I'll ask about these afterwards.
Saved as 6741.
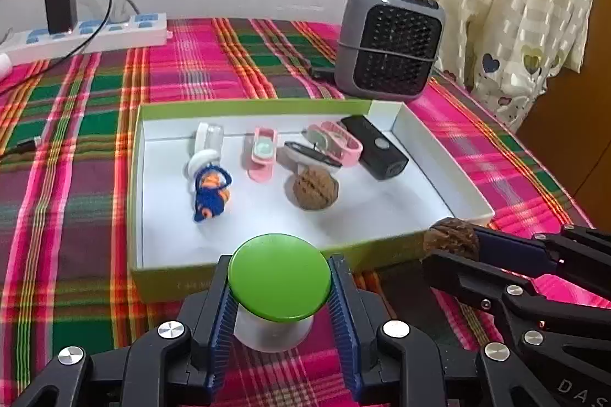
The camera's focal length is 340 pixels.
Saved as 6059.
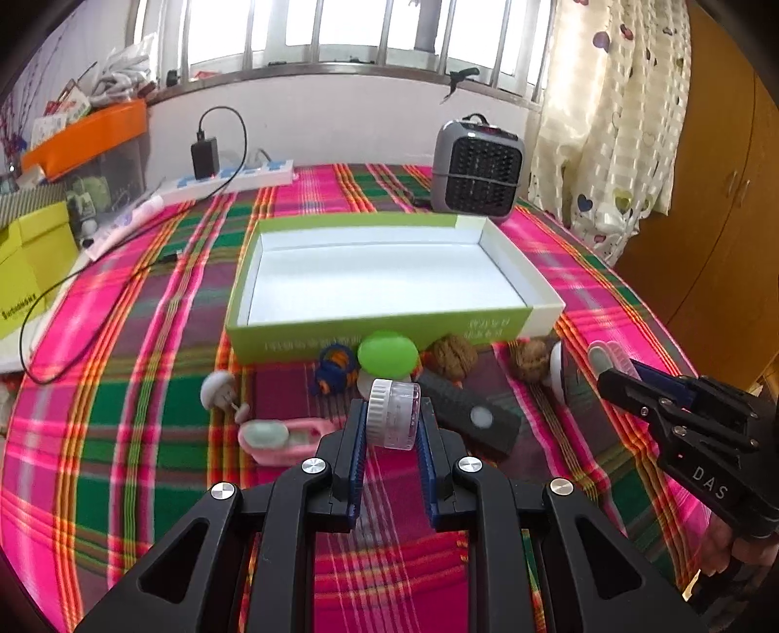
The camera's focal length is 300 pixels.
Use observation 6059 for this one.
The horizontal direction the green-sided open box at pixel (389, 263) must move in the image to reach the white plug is left.
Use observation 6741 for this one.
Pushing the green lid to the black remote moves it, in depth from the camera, farther
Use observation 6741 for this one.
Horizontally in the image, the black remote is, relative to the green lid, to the right.
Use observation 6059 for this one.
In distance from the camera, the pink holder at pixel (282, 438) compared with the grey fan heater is closer.
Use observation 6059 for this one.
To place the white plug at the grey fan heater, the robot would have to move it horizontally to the right in the image.
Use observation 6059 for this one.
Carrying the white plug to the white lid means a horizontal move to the right in the frame.
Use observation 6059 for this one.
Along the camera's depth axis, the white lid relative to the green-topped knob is closer.
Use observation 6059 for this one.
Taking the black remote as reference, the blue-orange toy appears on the left side in the photo.
